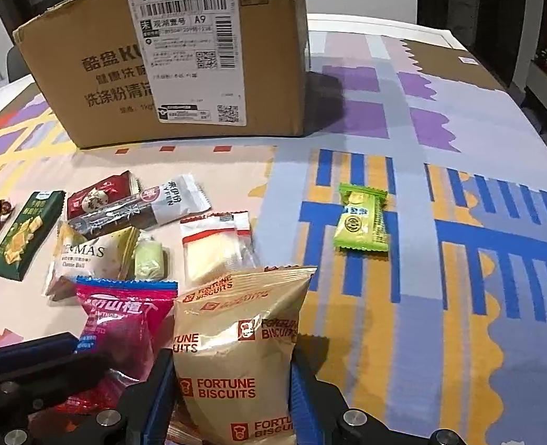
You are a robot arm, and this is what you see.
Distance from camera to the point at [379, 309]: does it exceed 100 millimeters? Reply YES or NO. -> YES
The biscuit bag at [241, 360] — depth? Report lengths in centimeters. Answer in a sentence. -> From the viewpoint of this photo, the biscuit bag at [241, 360] is 9.5 centimeters away.
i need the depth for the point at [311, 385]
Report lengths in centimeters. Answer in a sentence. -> The camera is separated from the point at [311, 385] by 8.9 centimeters.
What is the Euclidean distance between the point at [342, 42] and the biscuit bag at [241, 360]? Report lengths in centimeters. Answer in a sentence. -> The distance separating the point at [342, 42] and the biscuit bag at [241, 360] is roughly 46.6 centimeters.
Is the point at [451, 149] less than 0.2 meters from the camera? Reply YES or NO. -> NO
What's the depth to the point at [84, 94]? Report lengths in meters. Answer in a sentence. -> The camera sees the point at [84, 94] at a depth of 0.232 meters.
